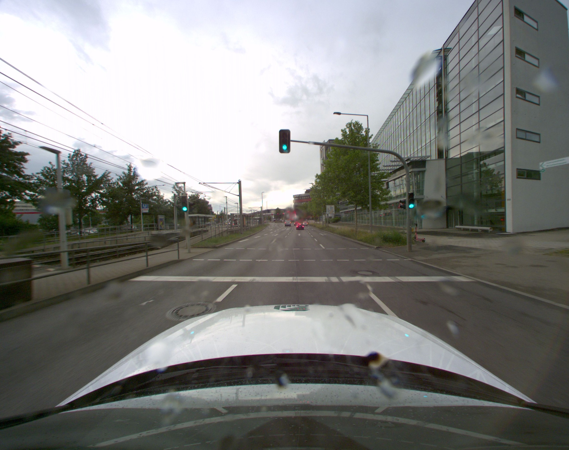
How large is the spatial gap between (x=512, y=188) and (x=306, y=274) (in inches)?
880

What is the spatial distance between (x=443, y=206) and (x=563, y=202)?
1055cm

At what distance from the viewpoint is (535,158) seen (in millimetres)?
19568

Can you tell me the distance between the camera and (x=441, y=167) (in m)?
27.4

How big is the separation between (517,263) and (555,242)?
723cm

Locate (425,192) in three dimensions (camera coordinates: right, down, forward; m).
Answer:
(17.90, -4.04, 27.71)

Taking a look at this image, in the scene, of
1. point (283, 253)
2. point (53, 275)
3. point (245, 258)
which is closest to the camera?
point (53, 275)

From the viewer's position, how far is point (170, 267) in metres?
7.74

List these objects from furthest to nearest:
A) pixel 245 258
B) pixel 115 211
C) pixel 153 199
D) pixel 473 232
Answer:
1. pixel 153 199
2. pixel 115 211
3. pixel 473 232
4. pixel 245 258

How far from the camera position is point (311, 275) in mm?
6348

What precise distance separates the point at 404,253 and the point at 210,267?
890cm

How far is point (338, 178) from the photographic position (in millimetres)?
21759

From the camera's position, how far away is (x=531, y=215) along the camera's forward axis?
19.3 metres

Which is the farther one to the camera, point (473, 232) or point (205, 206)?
point (205, 206)

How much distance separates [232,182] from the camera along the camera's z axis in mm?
28549

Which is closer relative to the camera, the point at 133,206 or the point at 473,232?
the point at 473,232

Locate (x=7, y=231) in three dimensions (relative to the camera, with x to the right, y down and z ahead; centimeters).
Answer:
(-3763, 96, 2851)

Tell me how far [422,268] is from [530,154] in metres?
22.3

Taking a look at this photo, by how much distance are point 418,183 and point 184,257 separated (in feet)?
98.6

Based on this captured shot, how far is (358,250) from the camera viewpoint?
12333 mm

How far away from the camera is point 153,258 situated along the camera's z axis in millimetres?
9706

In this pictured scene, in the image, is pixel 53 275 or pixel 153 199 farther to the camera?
pixel 153 199

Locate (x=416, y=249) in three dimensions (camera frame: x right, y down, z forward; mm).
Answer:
(6843, 1345, 11332)
